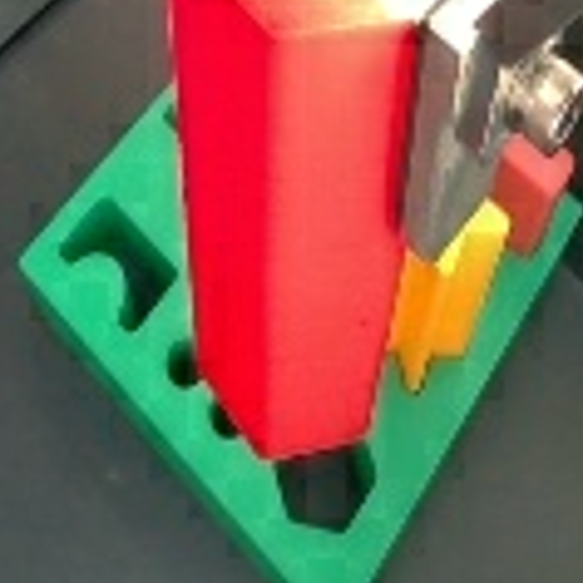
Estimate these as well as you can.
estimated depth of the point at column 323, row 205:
0.130 metres
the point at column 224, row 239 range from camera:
0.146 metres
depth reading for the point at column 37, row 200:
0.501 metres
